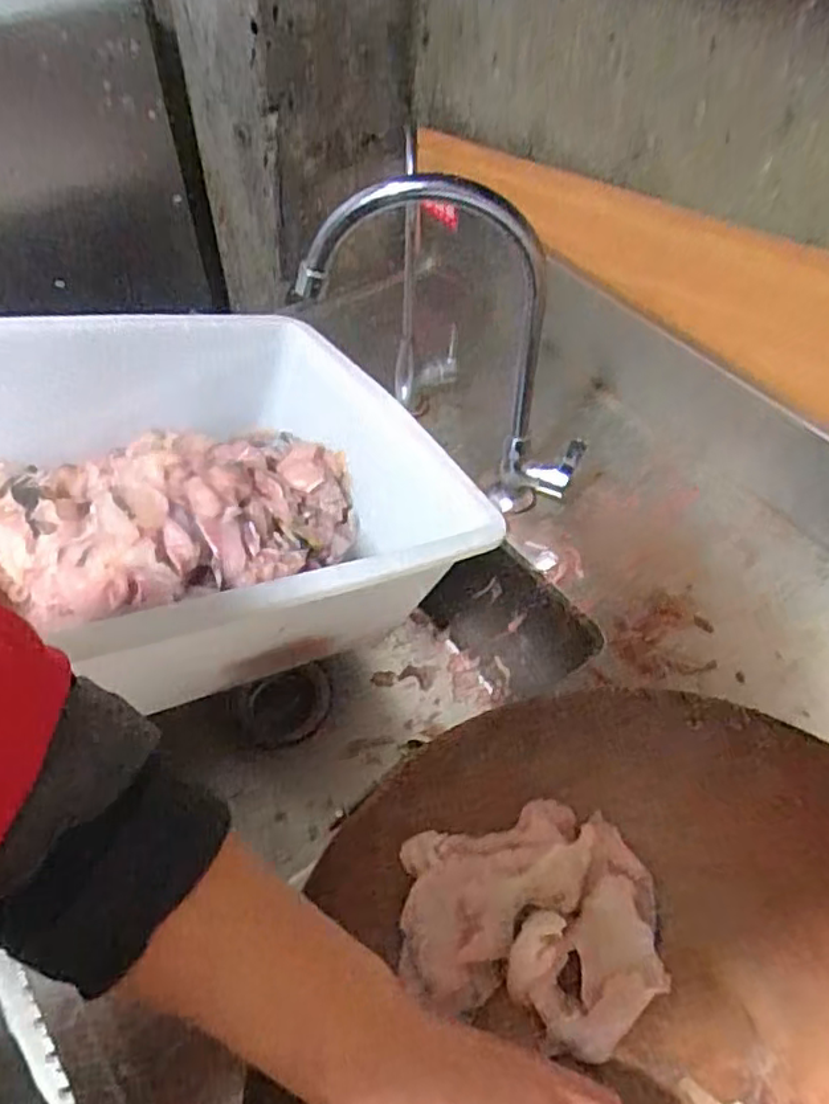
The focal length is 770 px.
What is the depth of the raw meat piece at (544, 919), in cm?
39.7
